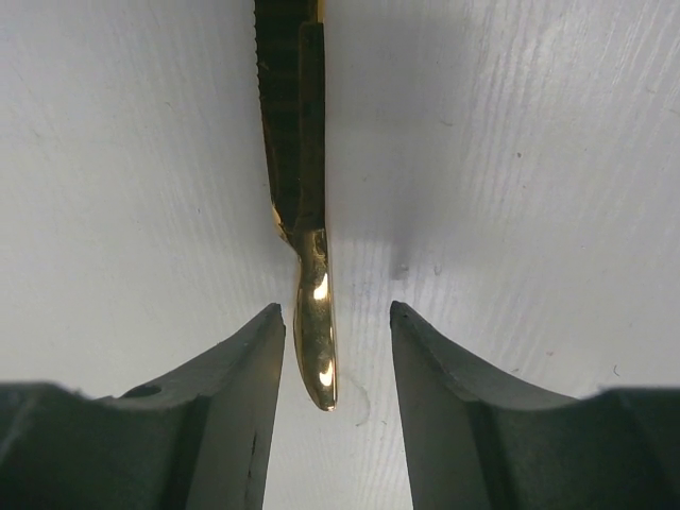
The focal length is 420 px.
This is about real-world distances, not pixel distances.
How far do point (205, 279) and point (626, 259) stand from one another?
0.154 metres

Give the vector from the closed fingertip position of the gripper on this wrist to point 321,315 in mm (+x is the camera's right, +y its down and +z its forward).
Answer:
(-6, 4, 12)

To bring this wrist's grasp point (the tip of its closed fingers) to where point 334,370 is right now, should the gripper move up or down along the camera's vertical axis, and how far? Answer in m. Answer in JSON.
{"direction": "down", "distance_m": 0.031}

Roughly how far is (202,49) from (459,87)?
7.1 cm

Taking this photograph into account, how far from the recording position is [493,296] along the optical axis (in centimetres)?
15.7

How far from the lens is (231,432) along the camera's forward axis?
0.076 metres

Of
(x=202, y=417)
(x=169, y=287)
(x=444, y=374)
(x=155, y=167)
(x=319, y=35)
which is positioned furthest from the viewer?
(x=169, y=287)

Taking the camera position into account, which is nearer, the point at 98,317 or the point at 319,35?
the point at 319,35

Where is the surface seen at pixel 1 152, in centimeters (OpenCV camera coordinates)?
(-11.5, -3.7, 13.9)

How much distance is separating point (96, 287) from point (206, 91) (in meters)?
0.104

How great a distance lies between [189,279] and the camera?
166mm

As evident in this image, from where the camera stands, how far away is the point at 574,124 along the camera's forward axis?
0.380 feet

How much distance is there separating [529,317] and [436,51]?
0.106 m

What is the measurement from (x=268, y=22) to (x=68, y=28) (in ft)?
0.189

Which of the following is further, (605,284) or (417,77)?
(605,284)

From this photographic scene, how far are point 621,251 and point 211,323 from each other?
16.0 cm

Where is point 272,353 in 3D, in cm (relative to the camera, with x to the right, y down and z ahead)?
(-2.0, 2.7, 12.2)

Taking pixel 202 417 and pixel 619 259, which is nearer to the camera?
pixel 202 417

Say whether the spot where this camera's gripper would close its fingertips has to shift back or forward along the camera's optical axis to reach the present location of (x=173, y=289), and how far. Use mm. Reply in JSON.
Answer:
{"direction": "forward", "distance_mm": 21}

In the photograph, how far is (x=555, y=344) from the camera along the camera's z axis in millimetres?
169

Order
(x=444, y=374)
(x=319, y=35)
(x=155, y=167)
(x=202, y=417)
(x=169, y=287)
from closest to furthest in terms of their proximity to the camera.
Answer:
(x=202, y=417)
(x=444, y=374)
(x=319, y=35)
(x=155, y=167)
(x=169, y=287)

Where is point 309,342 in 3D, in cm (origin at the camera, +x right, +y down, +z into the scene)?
(-1.3, 3.4, 17.0)

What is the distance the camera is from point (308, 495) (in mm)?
277

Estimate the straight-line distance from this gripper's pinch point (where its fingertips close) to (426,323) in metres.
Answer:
0.040

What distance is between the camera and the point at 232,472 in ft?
0.255

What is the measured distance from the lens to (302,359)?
17.8 cm

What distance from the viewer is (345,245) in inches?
5.87
